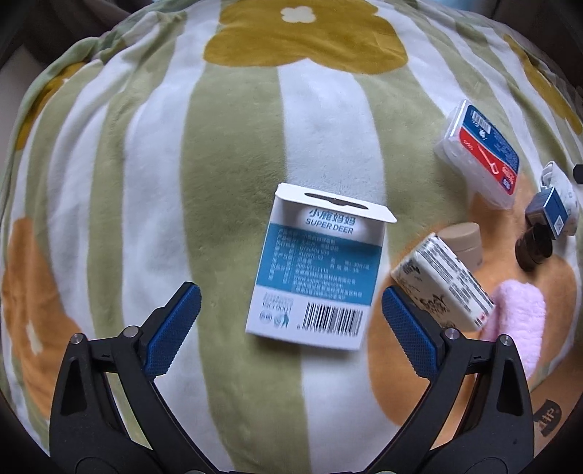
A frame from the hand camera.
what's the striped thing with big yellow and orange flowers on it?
a piece of fabric
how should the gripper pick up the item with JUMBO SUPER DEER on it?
Close the fingers gently on its left and right sides so it doesn't get crushed.
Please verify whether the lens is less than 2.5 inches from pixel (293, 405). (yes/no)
No
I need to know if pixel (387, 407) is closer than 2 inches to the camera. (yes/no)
No
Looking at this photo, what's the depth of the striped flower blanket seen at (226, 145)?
Roughly 5.4 inches
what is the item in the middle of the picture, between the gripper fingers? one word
box
